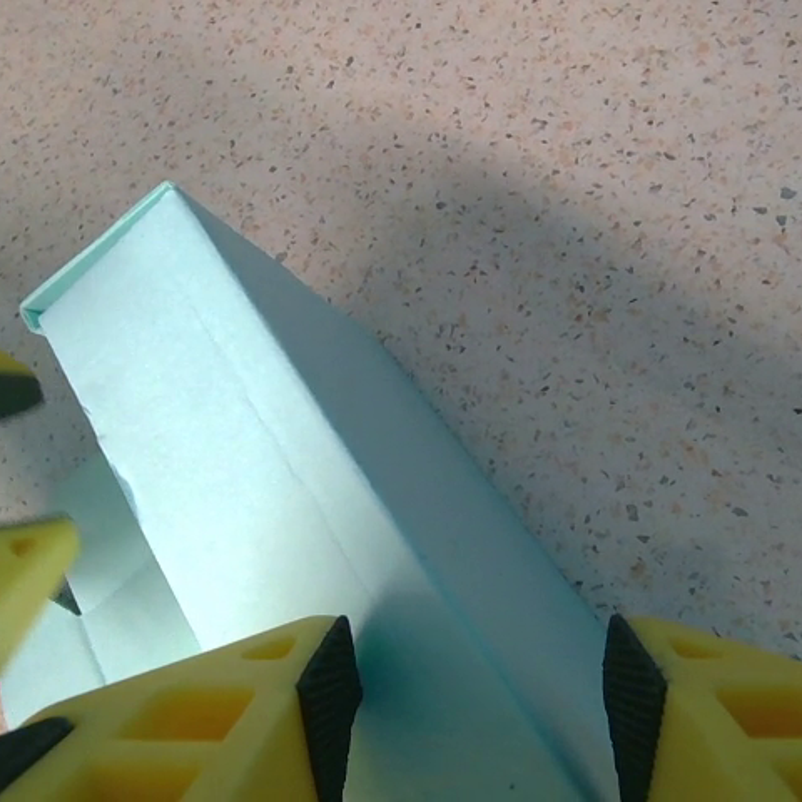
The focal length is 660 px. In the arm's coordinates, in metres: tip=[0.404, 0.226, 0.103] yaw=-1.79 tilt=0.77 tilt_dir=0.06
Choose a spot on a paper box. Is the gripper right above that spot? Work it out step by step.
Paper box: pixel (293, 485)
Going straight down, the gripper lands at: (481, 650)
Gap right in the picture ~ -0.031 m
Gap up in the picture ~ 0.025 m
Picture right, in the arm's axes = (cos(yaw), sin(yaw)) = (cos(-1.79), sin(-1.79)) = (-0.217, -0.976)
Picture up, in the arm's axes = (-sin(yaw), cos(yaw)) = (0.976, -0.217)
Move = gap right * picture right + gap up * picture up = -0.031 * (-0.217, -0.976) + 0.025 * (0.976, -0.217) = (0.031, 0.025) m
Target = tip + move = (0.404, 0.226) + (0.031, 0.025) = (0.435, 0.251) m
Length of the move = sqrt(0.031**2 + 0.025**2) = 0.040 m
Lined up (within 0.02 m)? 0.040 >= 0.02, so no
